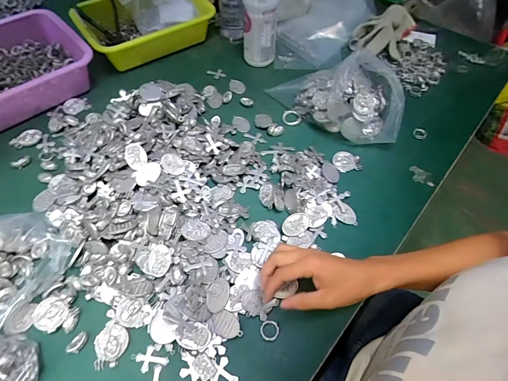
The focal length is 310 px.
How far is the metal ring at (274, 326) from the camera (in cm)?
38.5
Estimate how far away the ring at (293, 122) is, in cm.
59.3
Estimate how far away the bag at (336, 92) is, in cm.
56.7
